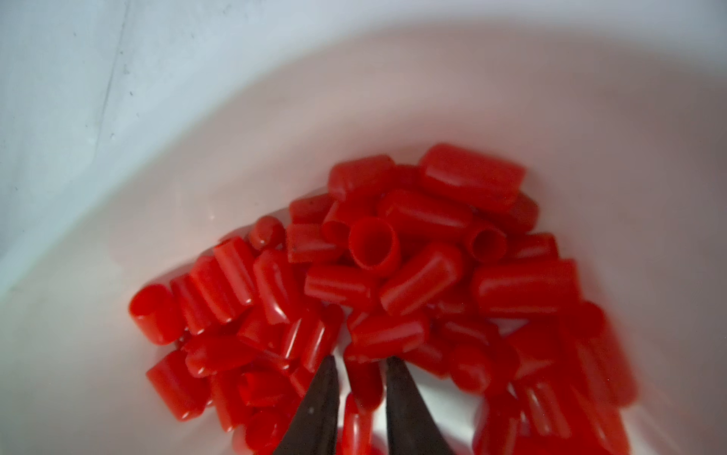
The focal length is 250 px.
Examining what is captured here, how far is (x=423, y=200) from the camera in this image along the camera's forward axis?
2.63 inches

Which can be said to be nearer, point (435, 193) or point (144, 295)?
point (435, 193)

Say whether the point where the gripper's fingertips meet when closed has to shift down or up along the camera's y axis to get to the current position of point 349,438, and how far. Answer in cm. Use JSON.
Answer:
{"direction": "down", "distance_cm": 2.5}

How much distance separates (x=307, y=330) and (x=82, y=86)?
17.1cm

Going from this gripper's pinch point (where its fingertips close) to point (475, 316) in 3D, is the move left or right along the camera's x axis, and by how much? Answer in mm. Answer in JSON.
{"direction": "right", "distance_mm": 34}

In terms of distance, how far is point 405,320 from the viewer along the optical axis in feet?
0.25

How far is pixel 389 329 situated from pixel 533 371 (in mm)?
39

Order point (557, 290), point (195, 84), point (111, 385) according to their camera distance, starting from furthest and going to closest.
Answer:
point (195, 84), point (111, 385), point (557, 290)

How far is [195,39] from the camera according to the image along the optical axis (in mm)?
109

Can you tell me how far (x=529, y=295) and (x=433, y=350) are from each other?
33 millimetres

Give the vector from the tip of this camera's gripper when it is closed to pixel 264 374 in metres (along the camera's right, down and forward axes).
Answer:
(-0.038, 0.005, 0.006)

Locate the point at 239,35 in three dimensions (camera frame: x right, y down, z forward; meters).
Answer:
(-0.048, -0.071, 0.103)

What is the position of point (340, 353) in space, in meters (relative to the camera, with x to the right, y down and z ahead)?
(-0.007, 0.046, 0.097)

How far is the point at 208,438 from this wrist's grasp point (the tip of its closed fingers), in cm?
7.3

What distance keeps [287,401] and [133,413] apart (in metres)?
0.05

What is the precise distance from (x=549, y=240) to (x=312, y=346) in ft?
0.26

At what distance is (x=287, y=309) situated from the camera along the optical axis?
8.6cm

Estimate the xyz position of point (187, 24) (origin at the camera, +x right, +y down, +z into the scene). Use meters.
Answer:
(-0.074, -0.080, 0.109)

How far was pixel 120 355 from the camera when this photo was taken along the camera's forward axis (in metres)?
0.09

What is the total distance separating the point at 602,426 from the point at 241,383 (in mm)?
115

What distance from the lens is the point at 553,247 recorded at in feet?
0.21

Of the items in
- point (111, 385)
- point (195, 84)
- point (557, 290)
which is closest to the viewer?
point (557, 290)

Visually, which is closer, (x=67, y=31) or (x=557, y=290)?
(x=557, y=290)

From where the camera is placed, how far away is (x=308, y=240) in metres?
0.08

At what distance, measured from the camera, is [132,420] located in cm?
9.0

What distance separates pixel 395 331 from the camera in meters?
0.08

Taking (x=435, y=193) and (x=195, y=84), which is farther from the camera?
(x=195, y=84)
